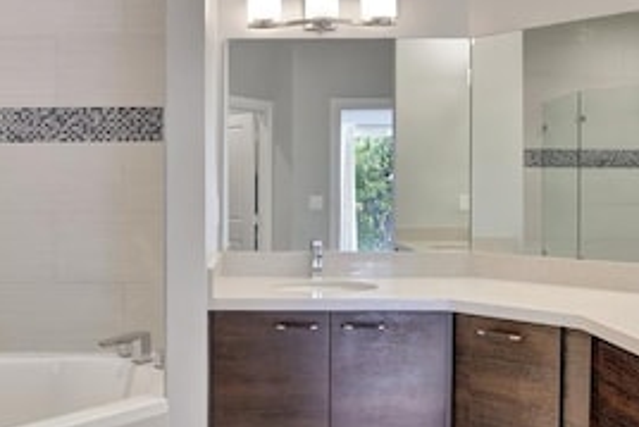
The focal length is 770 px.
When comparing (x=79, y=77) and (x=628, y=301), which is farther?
(x=79, y=77)

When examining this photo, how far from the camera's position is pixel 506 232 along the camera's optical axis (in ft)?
10.2

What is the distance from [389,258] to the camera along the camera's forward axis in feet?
10.4

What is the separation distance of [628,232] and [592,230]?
124 mm

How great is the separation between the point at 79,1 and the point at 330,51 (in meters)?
1.03

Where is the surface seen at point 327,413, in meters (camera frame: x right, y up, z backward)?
(0.02, -0.67, -2.60)

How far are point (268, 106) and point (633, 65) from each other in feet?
4.48

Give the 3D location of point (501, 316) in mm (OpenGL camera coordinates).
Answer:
(572, -326, -2503)

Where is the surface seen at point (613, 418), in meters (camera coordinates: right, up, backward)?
(0.78, -0.55, -2.14)

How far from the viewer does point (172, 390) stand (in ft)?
8.11

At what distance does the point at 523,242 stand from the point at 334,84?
976mm

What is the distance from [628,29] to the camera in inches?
111

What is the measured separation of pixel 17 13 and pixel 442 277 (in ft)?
6.64

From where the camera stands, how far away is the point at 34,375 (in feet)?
9.58

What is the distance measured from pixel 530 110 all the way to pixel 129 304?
1.75m

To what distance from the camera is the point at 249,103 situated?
3169 millimetres

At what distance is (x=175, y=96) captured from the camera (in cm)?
246

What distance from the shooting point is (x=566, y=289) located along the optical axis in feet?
9.38

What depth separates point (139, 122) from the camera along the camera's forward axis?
3.07 meters

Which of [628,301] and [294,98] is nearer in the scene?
[628,301]

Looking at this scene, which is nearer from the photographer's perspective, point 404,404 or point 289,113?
point 404,404
